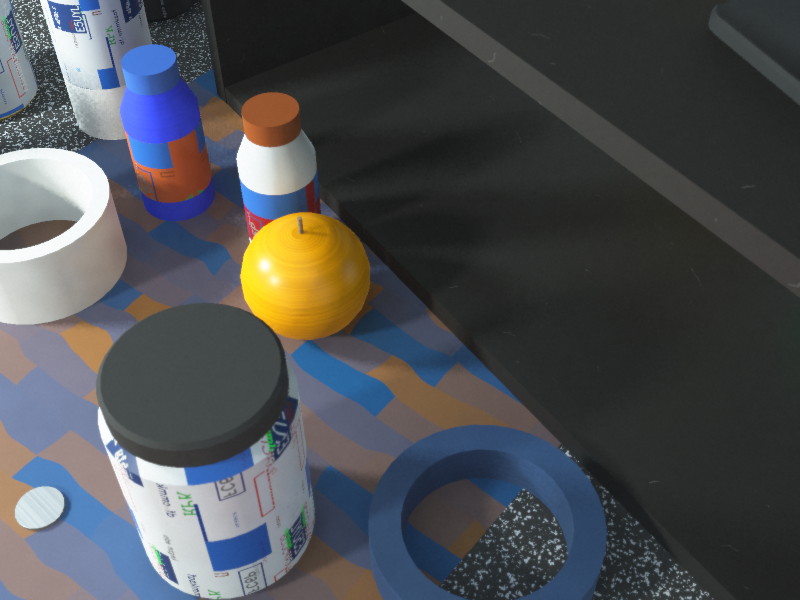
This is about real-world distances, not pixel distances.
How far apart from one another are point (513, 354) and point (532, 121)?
0.652 ft

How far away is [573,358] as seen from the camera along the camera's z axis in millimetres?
520

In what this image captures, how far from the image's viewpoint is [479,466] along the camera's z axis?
1.573 feet

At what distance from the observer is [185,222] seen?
2.009 feet

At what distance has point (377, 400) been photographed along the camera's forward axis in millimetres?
519

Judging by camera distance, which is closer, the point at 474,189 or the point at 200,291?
the point at 200,291

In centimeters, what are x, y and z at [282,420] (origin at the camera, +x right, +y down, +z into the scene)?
(-4.5, 4.7, 38.9)

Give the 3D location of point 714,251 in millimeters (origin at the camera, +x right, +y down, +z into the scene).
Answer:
(179, -28, 572)

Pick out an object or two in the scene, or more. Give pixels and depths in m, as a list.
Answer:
- coin (40, 508): 0.475 m
- bottle (165, 135): 0.567 m

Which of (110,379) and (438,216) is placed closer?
(110,379)

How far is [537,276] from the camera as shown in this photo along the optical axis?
1.837ft

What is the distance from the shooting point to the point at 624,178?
0.616m

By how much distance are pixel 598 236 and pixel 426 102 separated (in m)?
0.162

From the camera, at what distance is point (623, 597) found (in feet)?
1.458

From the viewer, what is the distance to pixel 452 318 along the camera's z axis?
21.34 inches

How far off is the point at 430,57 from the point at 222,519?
0.415 m

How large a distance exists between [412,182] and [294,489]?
0.835 ft

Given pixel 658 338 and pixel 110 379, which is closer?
pixel 110 379
